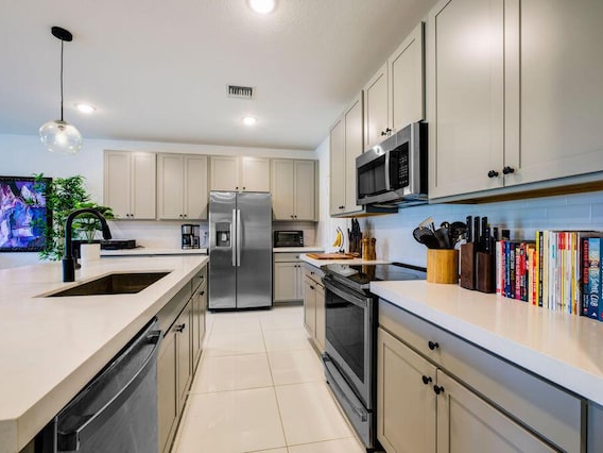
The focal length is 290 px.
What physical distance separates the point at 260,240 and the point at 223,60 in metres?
2.47

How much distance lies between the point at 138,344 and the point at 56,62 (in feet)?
8.70

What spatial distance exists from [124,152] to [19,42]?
223 cm

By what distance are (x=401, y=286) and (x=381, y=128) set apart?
1242 mm

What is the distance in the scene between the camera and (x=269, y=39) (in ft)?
6.83

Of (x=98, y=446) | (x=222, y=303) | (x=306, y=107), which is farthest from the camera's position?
(x=222, y=303)

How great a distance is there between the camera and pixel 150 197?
4232mm

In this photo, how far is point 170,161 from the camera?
431 cm

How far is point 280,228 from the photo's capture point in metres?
4.93

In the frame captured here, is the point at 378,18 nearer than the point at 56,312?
No

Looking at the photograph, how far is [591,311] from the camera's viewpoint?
1017mm

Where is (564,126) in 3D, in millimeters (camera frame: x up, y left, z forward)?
(328, -857, 976)

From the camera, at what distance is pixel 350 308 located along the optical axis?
1813 millimetres

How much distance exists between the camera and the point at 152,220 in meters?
4.32

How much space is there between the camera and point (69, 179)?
367cm

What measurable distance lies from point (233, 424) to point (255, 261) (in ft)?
8.42

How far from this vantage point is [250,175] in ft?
15.1

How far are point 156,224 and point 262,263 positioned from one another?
1.82 metres

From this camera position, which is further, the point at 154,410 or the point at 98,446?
the point at 154,410

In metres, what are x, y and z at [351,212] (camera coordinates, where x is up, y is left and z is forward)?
(0.13, -0.46, 2.71)

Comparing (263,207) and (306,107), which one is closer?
(306,107)

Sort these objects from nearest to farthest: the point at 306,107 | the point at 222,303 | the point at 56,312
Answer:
the point at 56,312 → the point at 306,107 → the point at 222,303

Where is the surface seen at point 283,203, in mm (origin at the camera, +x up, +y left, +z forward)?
(371, 296, 4708)
